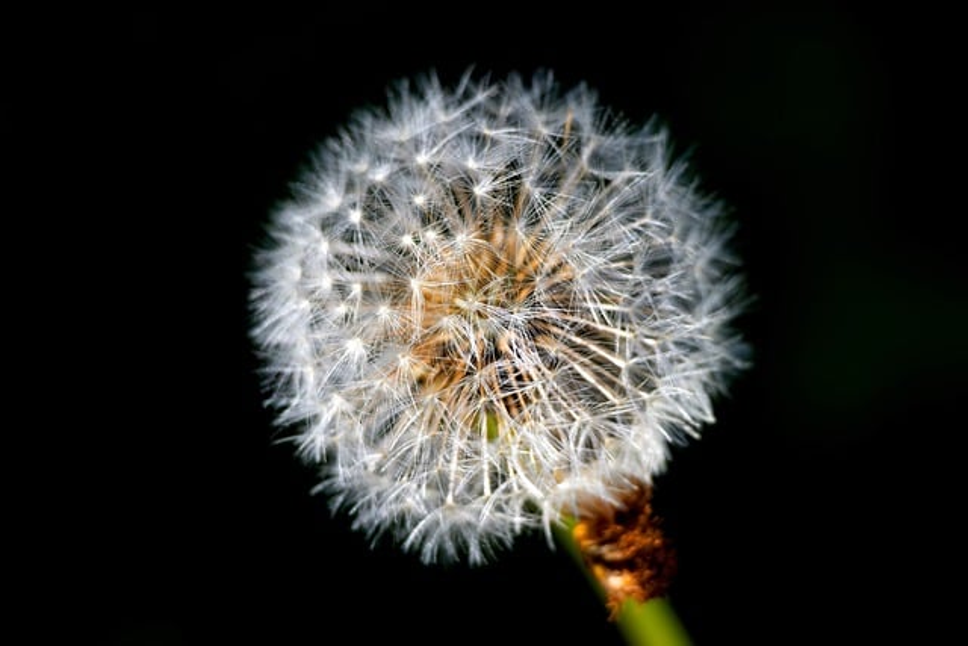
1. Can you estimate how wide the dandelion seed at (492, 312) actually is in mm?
43
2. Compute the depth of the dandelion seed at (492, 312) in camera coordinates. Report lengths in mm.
95
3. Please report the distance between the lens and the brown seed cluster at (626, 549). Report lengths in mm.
95
